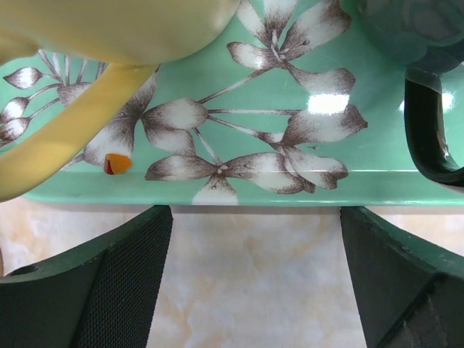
Looking down the gripper's axis, the fingertips are behind the tray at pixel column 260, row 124 by three centimetres.
